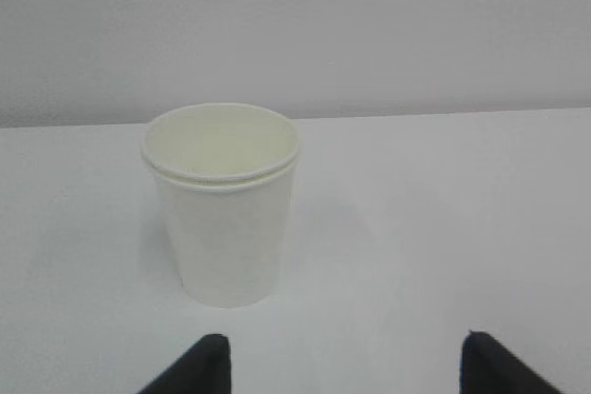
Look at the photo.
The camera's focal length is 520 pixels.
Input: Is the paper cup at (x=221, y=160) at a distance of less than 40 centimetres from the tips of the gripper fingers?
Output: Yes
